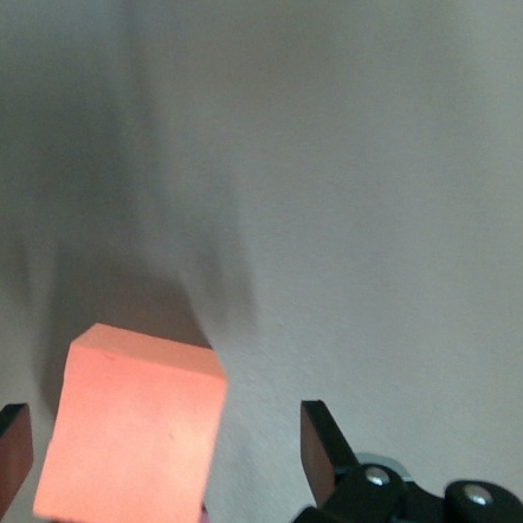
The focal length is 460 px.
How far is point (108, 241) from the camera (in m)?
0.228
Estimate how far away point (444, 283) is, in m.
0.237
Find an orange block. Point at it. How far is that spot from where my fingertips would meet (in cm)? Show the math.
Where the fingertips would meet: at (166, 407), depth ≈ 16.4 cm
Orange block: at (129, 454), depth ≈ 15.8 cm
Forward = object depth − fingertip depth = 15.8 − 16.4 = -0.6 cm
Right of the fingertips ≈ -1.2 cm
Down from the fingertips ≈ 1.5 cm
Distance = √(forward² + right² + down²) = √((-0.6)² + (-1.2)² + 1.5²) = 2.0 cm
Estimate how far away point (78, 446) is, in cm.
15.8
